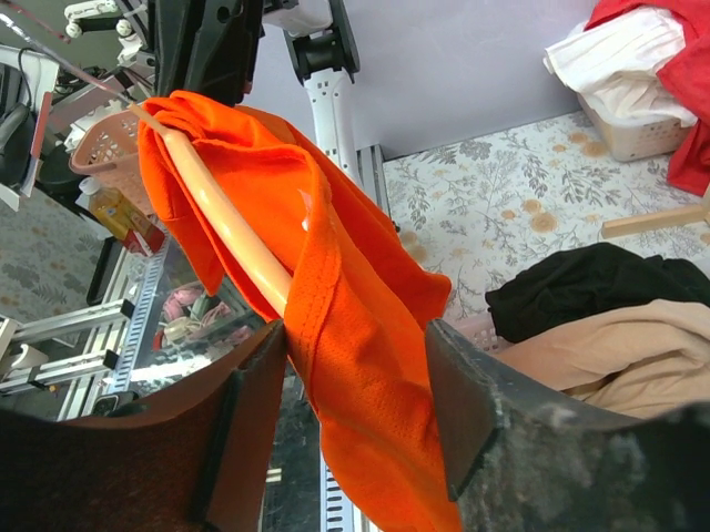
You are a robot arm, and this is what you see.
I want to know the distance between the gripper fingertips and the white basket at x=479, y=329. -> 14.3 in.
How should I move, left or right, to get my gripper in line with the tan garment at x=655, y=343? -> Right.
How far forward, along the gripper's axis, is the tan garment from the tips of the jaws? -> 3.8 in.
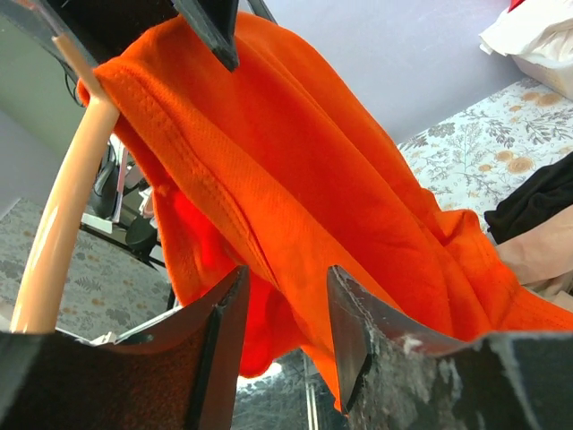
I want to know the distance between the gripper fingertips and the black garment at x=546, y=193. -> 15.2 in.
